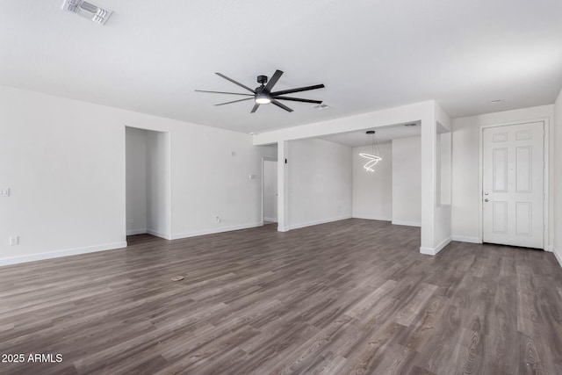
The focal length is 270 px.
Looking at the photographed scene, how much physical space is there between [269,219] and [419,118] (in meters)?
5.99

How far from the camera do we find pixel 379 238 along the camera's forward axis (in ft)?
20.5

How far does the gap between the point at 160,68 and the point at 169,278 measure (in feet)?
8.90

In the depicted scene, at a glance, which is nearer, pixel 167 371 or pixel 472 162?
pixel 167 371

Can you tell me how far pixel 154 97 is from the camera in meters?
4.56

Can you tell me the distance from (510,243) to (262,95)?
5670mm

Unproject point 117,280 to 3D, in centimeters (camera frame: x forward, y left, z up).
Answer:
(355, 213, -121)

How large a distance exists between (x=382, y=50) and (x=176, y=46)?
2.22 meters

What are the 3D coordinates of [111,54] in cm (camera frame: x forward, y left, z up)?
(308, 192, 150)

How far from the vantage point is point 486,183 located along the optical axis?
5633 mm

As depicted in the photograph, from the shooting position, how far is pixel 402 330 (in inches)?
91.2

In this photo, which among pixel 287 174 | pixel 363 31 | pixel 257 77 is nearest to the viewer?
pixel 363 31

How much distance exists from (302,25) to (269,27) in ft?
1.01

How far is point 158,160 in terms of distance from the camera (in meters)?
6.53

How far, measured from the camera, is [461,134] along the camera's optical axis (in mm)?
5898

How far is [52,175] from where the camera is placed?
459 centimetres

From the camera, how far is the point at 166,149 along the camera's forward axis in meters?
6.21

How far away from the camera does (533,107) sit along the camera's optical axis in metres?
5.14

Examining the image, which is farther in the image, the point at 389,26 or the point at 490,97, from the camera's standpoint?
the point at 490,97

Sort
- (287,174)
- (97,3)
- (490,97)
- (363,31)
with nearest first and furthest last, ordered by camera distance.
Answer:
(97,3)
(363,31)
(490,97)
(287,174)

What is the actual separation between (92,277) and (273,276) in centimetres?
242

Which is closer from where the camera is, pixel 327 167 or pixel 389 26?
pixel 389 26

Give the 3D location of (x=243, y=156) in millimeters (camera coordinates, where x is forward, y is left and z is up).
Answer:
(7695, 1055, 869)
